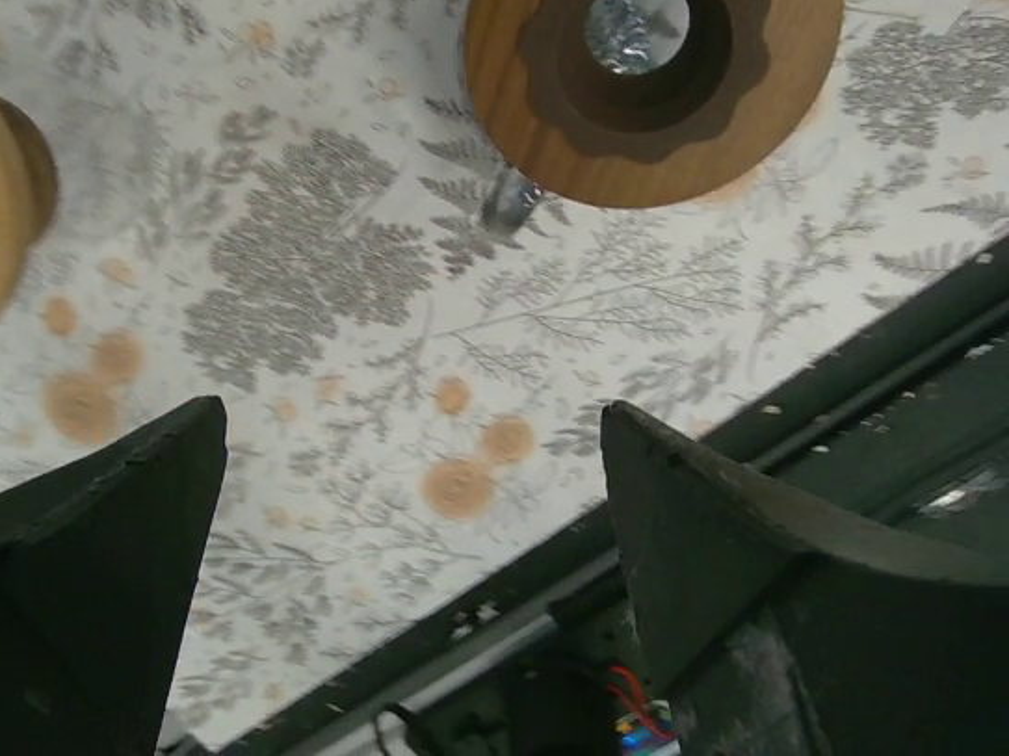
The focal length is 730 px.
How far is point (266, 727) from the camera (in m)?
0.472
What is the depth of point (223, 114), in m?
0.358
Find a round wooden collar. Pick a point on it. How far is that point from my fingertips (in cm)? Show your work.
Where the fingertips would meet: pixel (407, 411), depth ≈ 14.9 cm
Round wooden collar: pixel (660, 138), depth ≈ 21.2 cm
Ahead = object depth - fingertip depth = 21.2 - 14.9 = 6.3 cm
Right of the fingertips ≈ 7.3 cm
Down from the fingertips ≈ -7.2 cm
Total distance = √(ahead² + right² + down²) = √(6.3² + 7.3² + (-7.2)²) = 12.0 cm
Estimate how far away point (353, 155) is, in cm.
35.8
